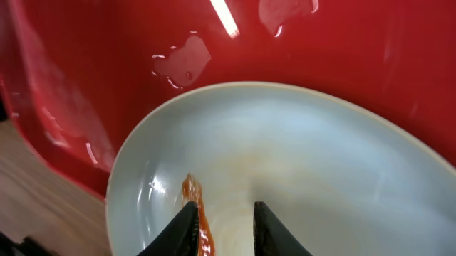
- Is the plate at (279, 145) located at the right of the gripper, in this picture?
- Yes
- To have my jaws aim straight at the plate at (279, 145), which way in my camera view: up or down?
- Up
